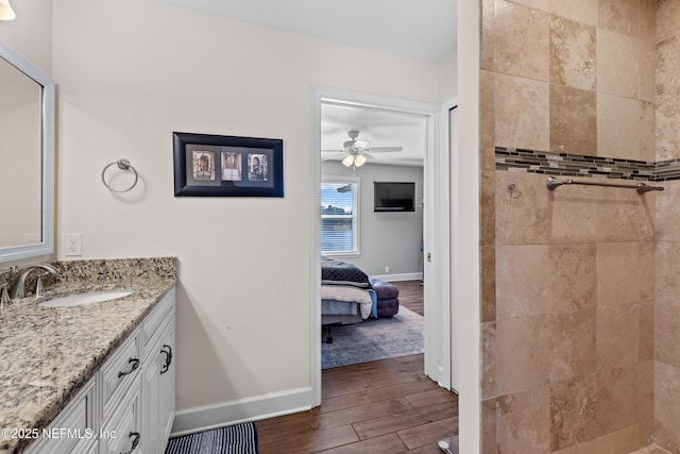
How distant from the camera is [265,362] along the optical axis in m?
1.98

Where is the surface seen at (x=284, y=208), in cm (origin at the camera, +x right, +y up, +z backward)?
(-38, 12, -202)

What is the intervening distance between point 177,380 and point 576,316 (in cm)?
219

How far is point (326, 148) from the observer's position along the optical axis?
5.09 metres

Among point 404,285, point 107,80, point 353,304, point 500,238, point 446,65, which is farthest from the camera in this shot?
point 404,285

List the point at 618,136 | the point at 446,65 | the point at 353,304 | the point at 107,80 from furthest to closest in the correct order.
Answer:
the point at 353,304, the point at 446,65, the point at 107,80, the point at 618,136

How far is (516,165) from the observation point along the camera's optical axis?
4.05ft

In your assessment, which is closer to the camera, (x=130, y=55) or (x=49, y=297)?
(x=49, y=297)

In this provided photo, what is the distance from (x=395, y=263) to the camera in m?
6.51

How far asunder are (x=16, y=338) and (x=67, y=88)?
1.45 m

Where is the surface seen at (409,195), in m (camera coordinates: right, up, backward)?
(1.54, 0.70, -6.52)

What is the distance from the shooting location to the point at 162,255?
70.8 inches

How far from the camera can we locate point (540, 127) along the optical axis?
4.17ft

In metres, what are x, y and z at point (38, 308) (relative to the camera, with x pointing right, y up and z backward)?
(-1.18, -0.32, -1.16)

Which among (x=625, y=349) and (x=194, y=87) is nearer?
(x=625, y=349)

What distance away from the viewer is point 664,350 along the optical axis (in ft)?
4.91

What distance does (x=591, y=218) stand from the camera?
1.37m

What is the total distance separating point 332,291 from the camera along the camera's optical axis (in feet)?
10.9

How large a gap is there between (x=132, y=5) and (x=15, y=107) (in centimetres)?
88

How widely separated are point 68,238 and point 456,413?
2636 mm

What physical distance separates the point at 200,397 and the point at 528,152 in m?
2.25

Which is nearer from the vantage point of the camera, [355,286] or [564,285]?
[564,285]

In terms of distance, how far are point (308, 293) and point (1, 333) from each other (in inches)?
56.7
